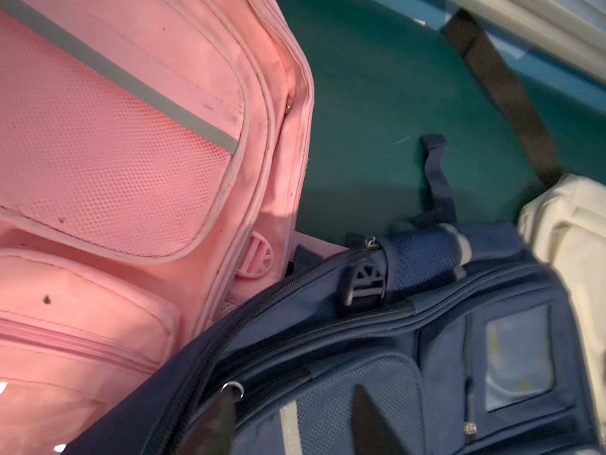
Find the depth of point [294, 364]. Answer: 0.155 m
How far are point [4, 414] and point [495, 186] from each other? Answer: 0.449 m
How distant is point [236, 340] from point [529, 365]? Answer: 0.257 m
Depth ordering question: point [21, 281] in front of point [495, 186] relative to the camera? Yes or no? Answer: yes
